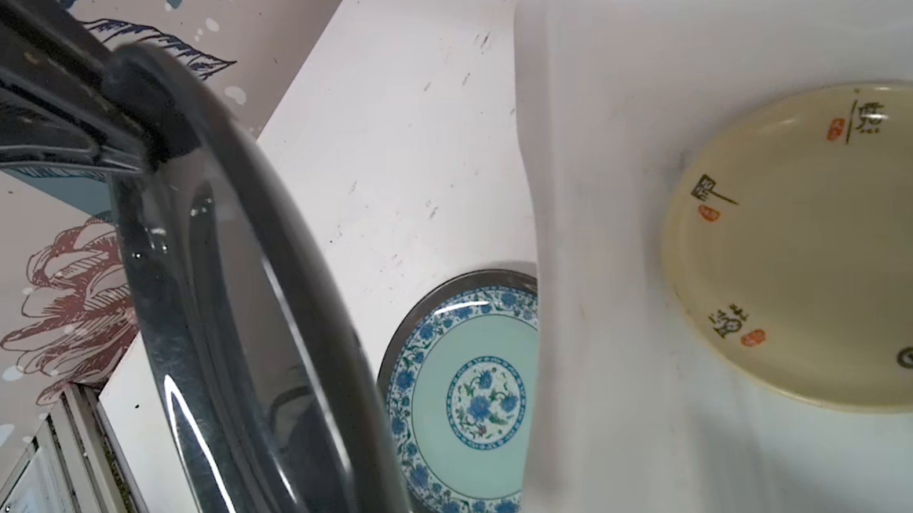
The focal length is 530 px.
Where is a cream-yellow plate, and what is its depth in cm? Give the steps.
Pixel: (872, 243)
Edges: (878, 84), (878, 411)
Size in the image = 411 - 84 = 327 px
Actual size ≈ 14.8 cm
Depth = focal length × actual size / size in the image = 530 × 14.8 / 327 = 24.0 cm
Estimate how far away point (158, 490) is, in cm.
48.0
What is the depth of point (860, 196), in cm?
25.8
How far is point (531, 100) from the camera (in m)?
0.214
